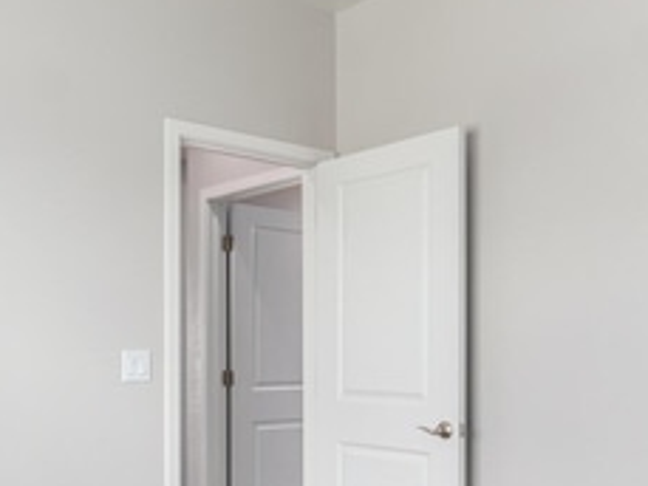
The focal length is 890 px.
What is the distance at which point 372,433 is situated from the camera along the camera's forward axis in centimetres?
350

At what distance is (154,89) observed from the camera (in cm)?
334

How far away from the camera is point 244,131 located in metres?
3.62

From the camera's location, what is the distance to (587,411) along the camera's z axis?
119 inches

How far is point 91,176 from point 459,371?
149cm

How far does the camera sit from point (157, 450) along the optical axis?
320cm

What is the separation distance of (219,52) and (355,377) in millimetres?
1401

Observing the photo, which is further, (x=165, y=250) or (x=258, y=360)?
(x=258, y=360)

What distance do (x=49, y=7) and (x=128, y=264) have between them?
3.03 ft

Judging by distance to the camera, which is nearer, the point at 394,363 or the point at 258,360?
the point at 394,363

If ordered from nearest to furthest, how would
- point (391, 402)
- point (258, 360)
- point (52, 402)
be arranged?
point (52, 402) < point (391, 402) < point (258, 360)

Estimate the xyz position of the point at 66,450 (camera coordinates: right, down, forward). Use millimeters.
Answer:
(-894, 720, 2939)

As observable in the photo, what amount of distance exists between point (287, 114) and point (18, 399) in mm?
1665

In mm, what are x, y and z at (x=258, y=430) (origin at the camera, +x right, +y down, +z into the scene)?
(-360, 1018, 4695)

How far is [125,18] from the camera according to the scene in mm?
3290

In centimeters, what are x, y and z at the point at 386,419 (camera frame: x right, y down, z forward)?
(23, 69, 345)

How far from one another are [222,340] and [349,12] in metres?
1.74

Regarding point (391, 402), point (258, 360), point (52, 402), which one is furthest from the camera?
point (258, 360)

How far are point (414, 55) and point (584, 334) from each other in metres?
1.34

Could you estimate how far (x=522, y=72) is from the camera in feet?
10.9

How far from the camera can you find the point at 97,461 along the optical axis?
3.02 metres

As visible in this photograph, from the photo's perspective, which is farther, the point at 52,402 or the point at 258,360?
the point at 258,360

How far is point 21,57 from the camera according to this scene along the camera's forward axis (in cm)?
298
